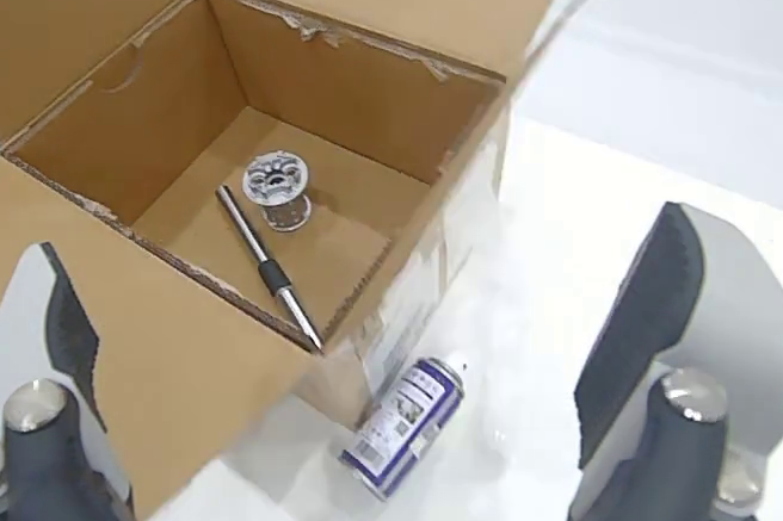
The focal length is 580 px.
Next: overall length of the small blue-and-white can. Answer: 9 cm
How wide do my fingers need to spread to hold the small blue-and-white can? Answer: 4 cm
If I'm looking through this camera, how far away is the slim metal rod? Answer: 49 cm
Where along the depth axis is the small silvery spool, counting from the camera? Answer: 50 cm
From where this photo was taken, how far away is the small blue-and-white can? Answer: 39 cm
